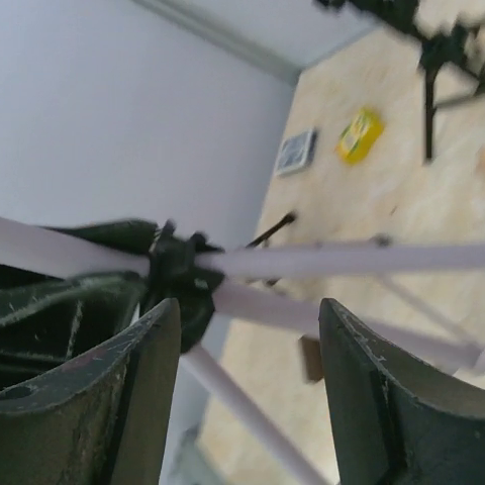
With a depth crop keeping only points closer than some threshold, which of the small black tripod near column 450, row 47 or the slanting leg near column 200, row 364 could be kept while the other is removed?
The slanting leg.
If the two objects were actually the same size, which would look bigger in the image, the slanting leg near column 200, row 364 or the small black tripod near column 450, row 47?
The slanting leg.
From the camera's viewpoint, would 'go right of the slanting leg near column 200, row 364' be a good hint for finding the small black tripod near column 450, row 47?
Yes.
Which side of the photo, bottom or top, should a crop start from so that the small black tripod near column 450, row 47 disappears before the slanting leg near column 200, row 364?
Top.
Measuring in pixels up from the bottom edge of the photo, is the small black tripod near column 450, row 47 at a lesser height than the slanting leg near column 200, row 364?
No.
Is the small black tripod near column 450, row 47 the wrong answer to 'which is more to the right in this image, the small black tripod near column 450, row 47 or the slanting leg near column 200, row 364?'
No.
